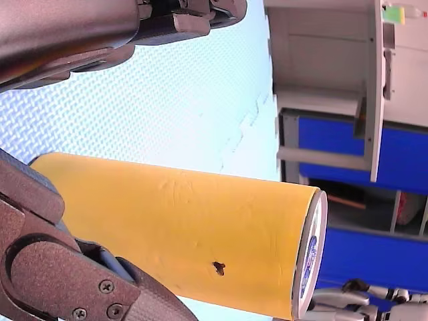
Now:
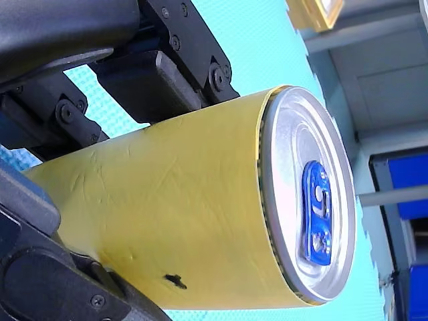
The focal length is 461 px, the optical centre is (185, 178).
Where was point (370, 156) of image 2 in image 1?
[282, 108]
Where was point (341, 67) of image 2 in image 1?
[275, 20]
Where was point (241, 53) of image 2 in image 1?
[221, 40]
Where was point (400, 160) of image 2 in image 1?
[311, 120]
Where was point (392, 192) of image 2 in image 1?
[297, 150]
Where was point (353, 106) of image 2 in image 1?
[277, 59]
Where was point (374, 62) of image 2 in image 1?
[310, 25]
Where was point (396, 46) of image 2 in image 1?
[338, 18]
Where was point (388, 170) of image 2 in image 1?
[297, 127]
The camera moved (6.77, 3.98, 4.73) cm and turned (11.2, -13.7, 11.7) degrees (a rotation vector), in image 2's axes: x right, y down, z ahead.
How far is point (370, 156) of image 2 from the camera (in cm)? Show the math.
Match in image 1: (282, 108)
Lens distortion: too large to triangulate
Depth ≈ 236.9 cm
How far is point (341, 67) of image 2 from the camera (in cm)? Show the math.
Match in image 1: (275, 20)
Lens distortion: too large to triangulate
Depth ≈ 212.4 cm
